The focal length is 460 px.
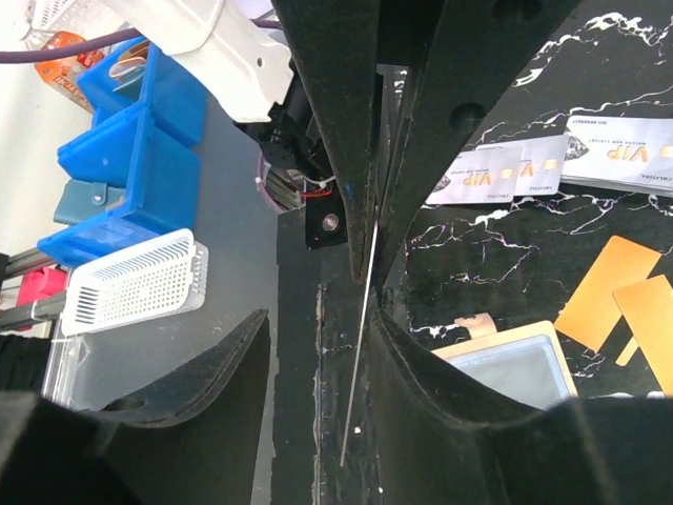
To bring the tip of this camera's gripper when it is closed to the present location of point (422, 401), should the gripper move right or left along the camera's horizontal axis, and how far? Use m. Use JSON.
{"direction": "right", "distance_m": 0.020}

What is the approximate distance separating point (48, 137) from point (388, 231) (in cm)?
243.9

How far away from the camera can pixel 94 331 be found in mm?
662

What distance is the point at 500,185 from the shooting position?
0.407m

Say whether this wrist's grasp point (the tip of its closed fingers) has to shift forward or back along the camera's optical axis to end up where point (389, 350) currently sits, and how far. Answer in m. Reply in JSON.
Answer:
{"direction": "back", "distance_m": 0.044}

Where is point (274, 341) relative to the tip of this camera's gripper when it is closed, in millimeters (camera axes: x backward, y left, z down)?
(-344, 61, 76)

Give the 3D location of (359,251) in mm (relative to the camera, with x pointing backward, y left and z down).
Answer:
(-155, -8, 0)

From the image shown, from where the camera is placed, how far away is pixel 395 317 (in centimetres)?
43.2

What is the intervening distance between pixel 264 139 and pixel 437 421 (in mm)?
383

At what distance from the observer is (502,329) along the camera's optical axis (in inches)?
14.80

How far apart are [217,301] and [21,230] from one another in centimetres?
185.3

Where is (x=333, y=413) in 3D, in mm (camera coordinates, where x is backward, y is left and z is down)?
(-432, 3, 154)

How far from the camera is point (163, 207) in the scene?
58.3cm

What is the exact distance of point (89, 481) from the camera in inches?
1.66

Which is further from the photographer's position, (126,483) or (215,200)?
(215,200)

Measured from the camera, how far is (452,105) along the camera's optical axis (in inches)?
4.15

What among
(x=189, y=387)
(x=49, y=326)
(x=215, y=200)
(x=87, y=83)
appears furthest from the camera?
(x=49, y=326)

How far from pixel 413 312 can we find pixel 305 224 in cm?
17.2

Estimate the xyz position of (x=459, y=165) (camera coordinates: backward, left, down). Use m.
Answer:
(-0.441, -0.117, -0.083)

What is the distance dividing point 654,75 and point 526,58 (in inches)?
14.99

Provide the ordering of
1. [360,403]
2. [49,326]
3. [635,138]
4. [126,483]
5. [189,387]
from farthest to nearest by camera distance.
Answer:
[49,326] → [360,403] → [635,138] → [189,387] → [126,483]

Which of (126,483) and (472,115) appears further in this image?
(472,115)

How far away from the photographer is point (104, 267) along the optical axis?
0.663 m

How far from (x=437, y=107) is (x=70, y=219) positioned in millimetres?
702

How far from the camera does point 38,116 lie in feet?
6.837

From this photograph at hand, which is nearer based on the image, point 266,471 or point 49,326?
point 266,471

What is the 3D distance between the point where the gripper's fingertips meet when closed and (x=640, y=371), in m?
0.284
